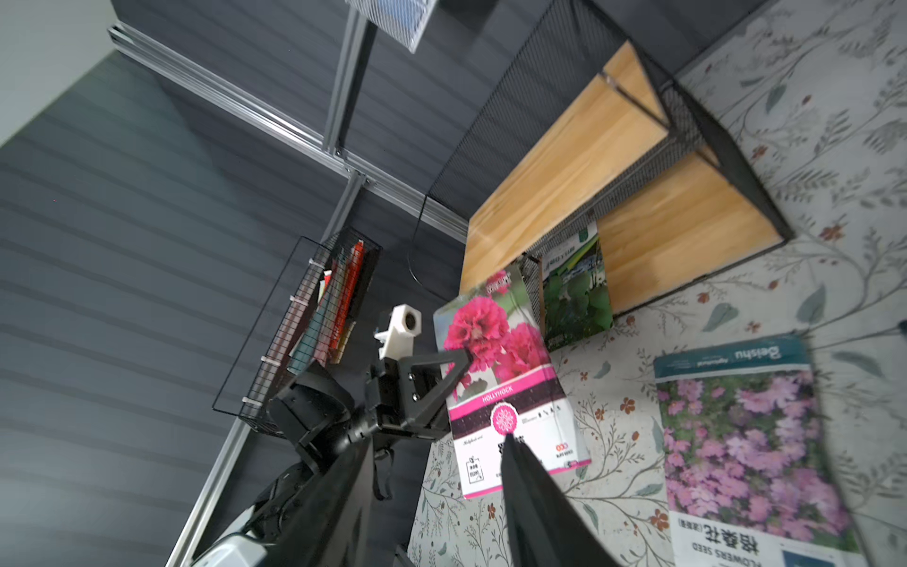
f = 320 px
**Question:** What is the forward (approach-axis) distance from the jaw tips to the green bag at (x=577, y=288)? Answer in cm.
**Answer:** I'd say 35.3 cm.

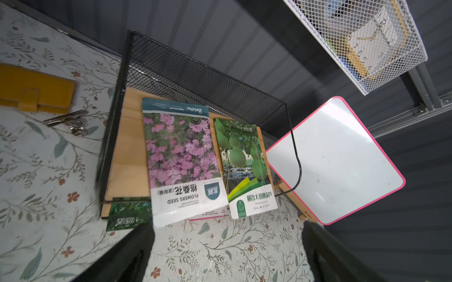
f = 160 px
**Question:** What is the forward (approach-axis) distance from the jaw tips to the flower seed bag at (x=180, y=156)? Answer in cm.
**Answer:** I'd say 13.8 cm.

